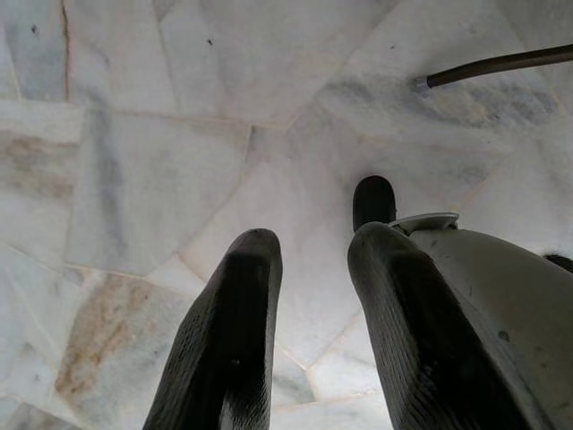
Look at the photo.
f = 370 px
<question>distance from camera to the spot at pixel (302,45)?</question>
<answer>That's 0.672 m.</answer>
<question>In three-dimensional space, how far apart are the spot at pixel (148,366) and the spot at pixel (200,52)?</question>
<answer>Somewhere around 0.622 m.</answer>
<question>what depth is the spot at pixel (148,366) at</question>
<answer>Close to 0.720 m.</answer>
<question>For this image, is the spot at pixel (229,90) less than 1 m away from the camera?</question>
<answer>Yes.</answer>
<question>How far apart are the spot at pixel (302,45) and the spot at pixel (558,68) in real space, point to point?</question>
<answer>Estimated: 0.446 m.</answer>
